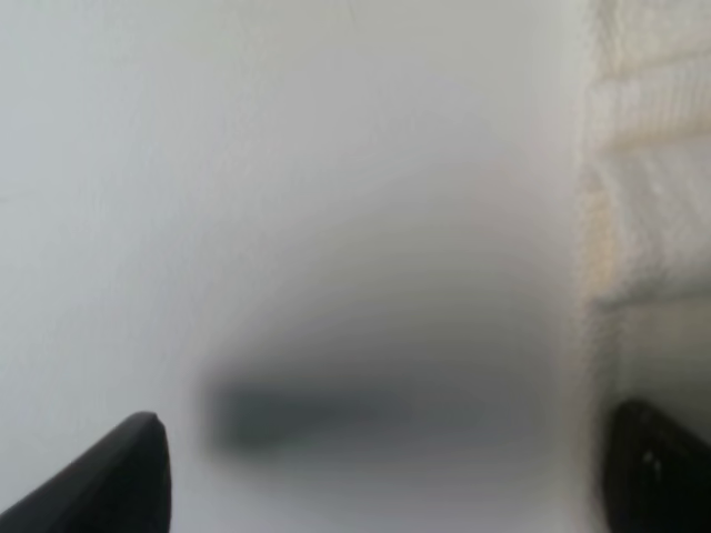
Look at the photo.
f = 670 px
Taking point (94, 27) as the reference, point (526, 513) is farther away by 3 cm.
